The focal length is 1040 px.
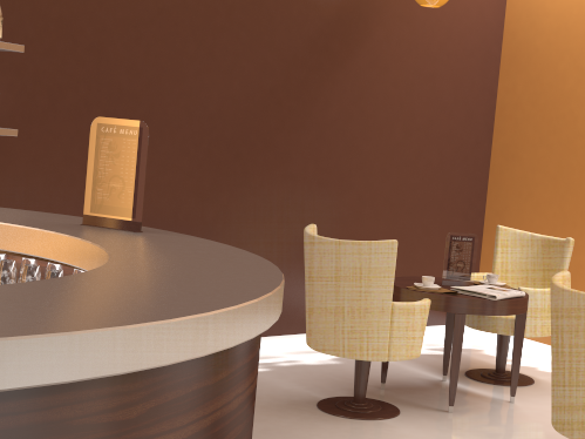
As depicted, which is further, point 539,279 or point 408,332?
point 539,279

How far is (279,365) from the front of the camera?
6910mm

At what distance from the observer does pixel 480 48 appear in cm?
824

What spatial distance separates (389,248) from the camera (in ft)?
18.0

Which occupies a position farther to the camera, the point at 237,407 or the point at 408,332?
the point at 408,332

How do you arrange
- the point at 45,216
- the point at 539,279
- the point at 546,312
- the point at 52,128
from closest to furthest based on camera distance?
the point at 45,216, the point at 52,128, the point at 546,312, the point at 539,279

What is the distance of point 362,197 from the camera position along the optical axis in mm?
7730

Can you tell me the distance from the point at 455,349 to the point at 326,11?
8.82ft

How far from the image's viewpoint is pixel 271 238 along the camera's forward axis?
7.25 m

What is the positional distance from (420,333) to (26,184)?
7.53 ft

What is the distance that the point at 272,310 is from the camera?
2790 mm

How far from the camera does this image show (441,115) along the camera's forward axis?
8094mm

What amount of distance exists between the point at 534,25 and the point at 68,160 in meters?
3.96

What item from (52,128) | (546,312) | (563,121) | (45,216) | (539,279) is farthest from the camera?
(563,121)

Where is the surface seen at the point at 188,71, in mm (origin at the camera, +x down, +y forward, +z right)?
(-931, 6602, -648)

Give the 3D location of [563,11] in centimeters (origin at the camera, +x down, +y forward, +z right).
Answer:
(-161, 783, 208)

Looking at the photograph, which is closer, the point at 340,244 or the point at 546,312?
the point at 340,244

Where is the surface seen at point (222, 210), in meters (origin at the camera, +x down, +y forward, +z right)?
(-0.06, 6.93, -0.46)

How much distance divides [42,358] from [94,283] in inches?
26.0

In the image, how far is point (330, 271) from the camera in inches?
221

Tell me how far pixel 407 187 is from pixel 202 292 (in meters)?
5.45

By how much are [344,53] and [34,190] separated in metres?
2.60

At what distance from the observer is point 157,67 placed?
643cm
